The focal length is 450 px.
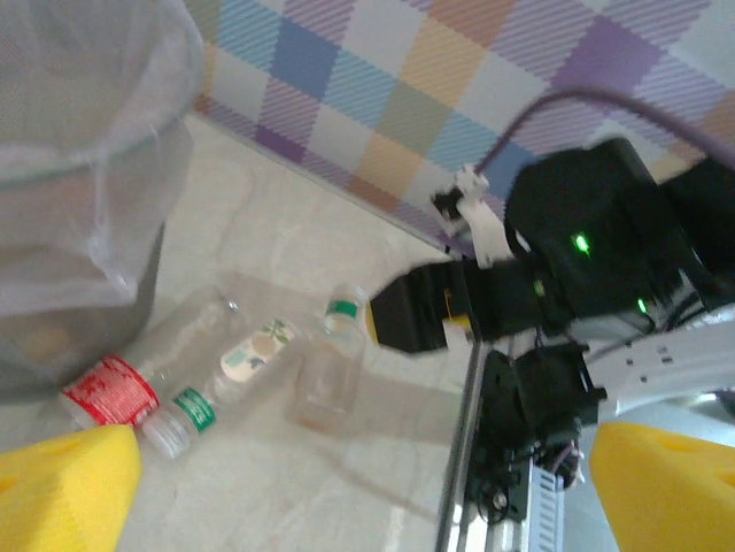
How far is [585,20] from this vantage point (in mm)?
503

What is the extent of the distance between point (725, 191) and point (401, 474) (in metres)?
0.37

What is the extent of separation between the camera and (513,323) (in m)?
0.32

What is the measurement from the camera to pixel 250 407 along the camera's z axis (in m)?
0.45

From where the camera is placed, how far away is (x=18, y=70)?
0.36m

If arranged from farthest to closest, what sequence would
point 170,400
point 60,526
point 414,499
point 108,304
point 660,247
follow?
point 414,499 > point 170,400 > point 108,304 > point 660,247 > point 60,526

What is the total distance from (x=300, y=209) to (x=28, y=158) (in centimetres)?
44.8

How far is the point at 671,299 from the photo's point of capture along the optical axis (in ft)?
0.87

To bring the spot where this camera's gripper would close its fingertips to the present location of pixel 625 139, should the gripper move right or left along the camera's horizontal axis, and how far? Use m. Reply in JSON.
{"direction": "right", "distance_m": 0.134}

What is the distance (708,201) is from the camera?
0.24 metres

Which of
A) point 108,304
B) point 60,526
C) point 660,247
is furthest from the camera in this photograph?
point 108,304

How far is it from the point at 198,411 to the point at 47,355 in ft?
0.40

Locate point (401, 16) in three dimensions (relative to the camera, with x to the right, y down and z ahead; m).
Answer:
(0.051, -0.326, 0.561)

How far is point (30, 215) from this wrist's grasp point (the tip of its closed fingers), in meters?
0.20

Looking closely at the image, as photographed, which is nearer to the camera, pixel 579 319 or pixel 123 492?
pixel 123 492

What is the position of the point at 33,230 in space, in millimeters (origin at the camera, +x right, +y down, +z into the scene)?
(-153, -22, 208)

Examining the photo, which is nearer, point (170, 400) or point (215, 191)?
point (170, 400)

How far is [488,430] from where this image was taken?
51.4 cm

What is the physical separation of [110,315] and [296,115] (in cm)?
45.2

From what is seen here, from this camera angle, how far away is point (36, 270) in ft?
0.76

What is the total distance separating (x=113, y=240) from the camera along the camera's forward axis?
228 mm

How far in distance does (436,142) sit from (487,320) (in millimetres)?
412

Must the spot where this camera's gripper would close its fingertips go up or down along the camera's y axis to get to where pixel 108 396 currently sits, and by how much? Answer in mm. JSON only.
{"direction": "down", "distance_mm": 58}

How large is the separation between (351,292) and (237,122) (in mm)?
405

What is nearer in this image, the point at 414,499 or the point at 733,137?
the point at 414,499

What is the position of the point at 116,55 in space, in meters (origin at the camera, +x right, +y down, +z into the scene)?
(-0.190, -0.172, 0.346)

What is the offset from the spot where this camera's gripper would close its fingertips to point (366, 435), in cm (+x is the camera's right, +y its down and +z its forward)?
(0.5, 13.1, 38.2)
